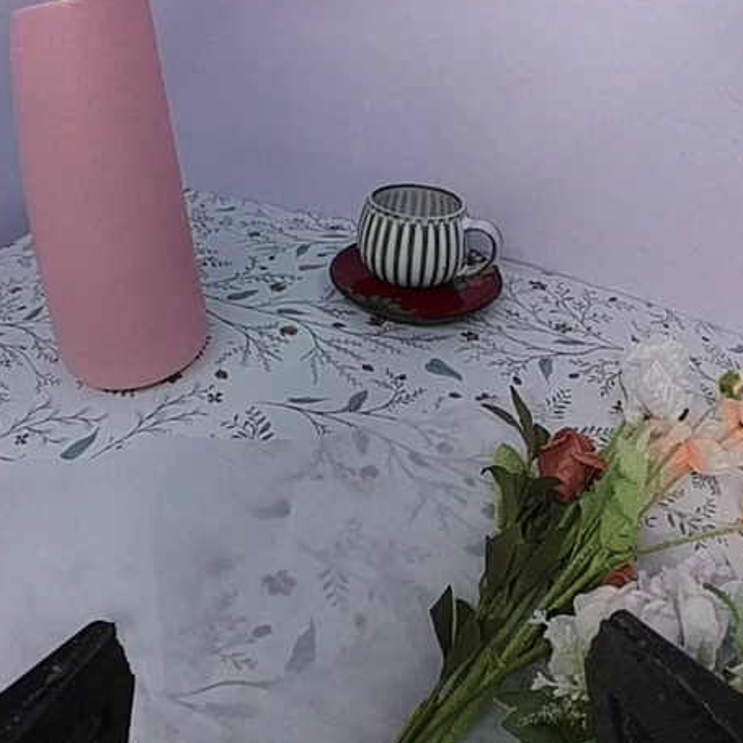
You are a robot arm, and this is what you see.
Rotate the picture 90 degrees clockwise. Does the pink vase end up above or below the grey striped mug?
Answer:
above
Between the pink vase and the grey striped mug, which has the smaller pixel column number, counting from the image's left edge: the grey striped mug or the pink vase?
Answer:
the pink vase
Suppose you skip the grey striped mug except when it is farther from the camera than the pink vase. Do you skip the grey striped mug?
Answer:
no
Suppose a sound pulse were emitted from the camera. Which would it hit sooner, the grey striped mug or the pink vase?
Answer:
the pink vase
